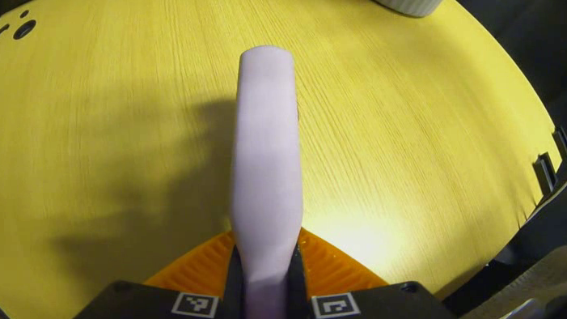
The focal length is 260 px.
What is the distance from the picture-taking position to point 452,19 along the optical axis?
39.3 centimetres

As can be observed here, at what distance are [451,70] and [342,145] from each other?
0.873ft

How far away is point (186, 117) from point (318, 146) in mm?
132

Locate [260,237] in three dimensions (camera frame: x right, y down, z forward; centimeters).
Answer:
(-1.0, 4.1, 11.4)

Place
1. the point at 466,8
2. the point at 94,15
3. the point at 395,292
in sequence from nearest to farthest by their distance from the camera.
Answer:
1. the point at 395,292
2. the point at 94,15
3. the point at 466,8

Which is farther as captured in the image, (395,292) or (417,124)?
(417,124)

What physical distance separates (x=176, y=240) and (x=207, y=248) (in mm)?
93

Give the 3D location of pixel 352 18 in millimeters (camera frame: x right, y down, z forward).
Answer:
(110, -234, 325)

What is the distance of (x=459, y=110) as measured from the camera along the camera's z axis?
0.31m

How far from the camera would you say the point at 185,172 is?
0.22m

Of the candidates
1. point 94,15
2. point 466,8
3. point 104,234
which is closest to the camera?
point 104,234

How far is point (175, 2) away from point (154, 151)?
0.820ft

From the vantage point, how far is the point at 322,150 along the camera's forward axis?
25.0cm

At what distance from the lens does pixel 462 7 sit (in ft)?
1.42

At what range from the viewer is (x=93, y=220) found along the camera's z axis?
0.19m

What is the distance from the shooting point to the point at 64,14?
23.1 cm

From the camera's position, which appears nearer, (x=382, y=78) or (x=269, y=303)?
(x=269, y=303)

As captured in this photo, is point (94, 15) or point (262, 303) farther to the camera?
point (94, 15)

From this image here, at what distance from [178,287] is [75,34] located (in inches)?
14.67

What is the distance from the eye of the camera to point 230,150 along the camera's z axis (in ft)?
0.77

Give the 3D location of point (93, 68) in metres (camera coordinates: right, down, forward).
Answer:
(-0.223, -0.111, 0.225)

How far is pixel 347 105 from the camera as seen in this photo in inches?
10.63

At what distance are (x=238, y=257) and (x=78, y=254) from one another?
180 millimetres
